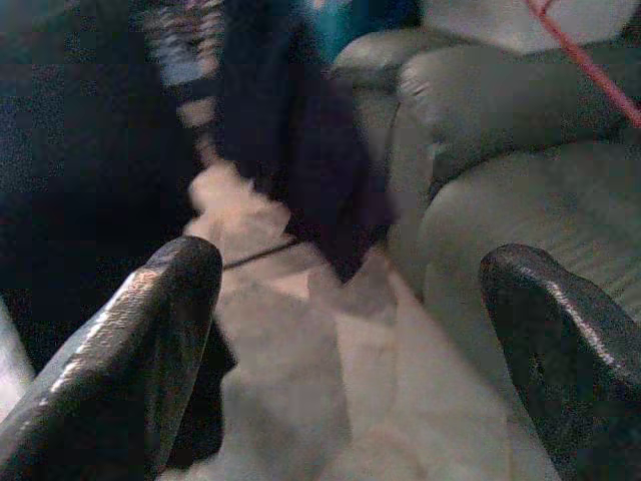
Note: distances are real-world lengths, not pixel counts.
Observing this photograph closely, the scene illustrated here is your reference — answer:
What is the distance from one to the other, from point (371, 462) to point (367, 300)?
1.297 ft

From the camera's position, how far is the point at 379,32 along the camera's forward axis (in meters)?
0.934

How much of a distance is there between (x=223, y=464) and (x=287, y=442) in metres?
0.130

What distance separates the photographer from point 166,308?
70mm

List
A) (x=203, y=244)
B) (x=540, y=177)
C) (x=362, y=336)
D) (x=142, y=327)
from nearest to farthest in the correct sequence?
(x=142, y=327)
(x=203, y=244)
(x=540, y=177)
(x=362, y=336)

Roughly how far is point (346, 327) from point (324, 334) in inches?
2.32

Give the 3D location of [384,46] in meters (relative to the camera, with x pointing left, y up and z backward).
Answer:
(-0.125, 0.402, -0.858)

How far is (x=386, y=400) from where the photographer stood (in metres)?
0.884

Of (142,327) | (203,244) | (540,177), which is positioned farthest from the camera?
(540,177)

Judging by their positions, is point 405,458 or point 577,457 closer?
point 577,457

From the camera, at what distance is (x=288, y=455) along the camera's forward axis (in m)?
0.806

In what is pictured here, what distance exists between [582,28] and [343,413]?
94.1 centimetres

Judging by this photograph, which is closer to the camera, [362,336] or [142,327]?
[142,327]

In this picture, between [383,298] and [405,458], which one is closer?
[405,458]

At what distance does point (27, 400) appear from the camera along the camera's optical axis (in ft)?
0.176

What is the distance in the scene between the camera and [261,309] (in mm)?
1048

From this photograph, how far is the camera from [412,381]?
36.00 inches

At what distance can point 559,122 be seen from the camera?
0.833m

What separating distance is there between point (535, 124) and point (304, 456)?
31.65 inches

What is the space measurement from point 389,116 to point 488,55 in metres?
0.224

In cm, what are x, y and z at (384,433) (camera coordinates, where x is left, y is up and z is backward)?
(-12.3, -40.7, -83.8)

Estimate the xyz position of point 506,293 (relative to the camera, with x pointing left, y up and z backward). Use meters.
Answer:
(-0.039, -0.012, -0.087)

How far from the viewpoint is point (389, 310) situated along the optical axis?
1.054 m
